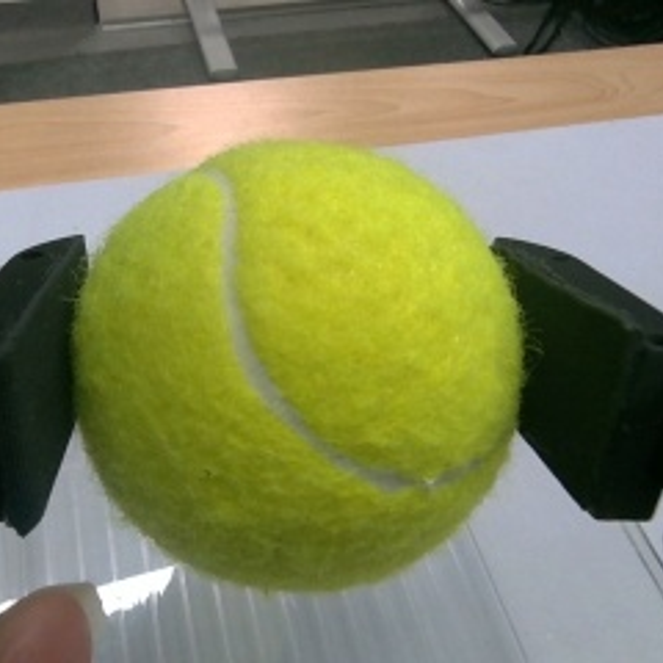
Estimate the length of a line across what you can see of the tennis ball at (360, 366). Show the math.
Real span ≈ 6.7 cm
Opposite edges: (75, 366), (520, 366)
Apparent span = 520 − 75 = 445 px
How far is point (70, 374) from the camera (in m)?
0.098
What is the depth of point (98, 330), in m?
0.089
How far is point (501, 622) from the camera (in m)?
0.194
